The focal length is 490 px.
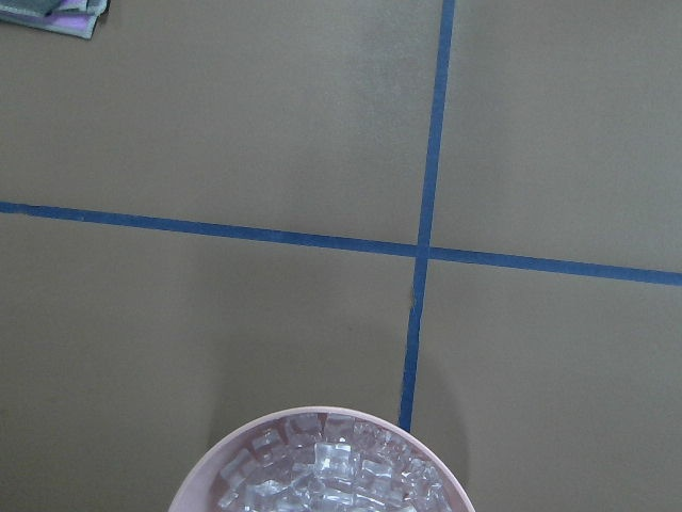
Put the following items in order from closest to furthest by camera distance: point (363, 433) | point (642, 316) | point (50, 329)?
point (363, 433)
point (642, 316)
point (50, 329)

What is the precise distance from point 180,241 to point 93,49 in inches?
7.52

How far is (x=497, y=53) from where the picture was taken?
413mm

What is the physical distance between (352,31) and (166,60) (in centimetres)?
16.3

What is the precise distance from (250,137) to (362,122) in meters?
0.096

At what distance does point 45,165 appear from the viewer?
0.427 meters

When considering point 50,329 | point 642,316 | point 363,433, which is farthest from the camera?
point 50,329

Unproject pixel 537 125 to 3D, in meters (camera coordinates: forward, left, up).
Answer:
(0.406, -0.161, 0.106)

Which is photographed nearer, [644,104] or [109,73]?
[644,104]

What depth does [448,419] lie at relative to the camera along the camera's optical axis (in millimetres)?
389

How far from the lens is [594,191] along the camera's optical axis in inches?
15.69

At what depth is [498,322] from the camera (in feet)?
1.292

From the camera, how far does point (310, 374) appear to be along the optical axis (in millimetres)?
398

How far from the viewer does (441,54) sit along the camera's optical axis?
0.416m

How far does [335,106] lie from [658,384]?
34.1cm

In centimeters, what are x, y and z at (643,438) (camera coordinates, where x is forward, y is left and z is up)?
(38.0, -23.3, -14.3)

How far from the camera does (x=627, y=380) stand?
0.384 metres

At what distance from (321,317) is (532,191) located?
0.200 m

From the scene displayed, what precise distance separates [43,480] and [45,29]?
38.8 centimetres

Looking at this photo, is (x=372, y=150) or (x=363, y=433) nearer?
(x=363, y=433)

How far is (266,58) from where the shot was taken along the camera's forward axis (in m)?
0.425

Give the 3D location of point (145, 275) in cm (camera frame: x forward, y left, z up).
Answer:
(41.3, 16.5, -1.8)
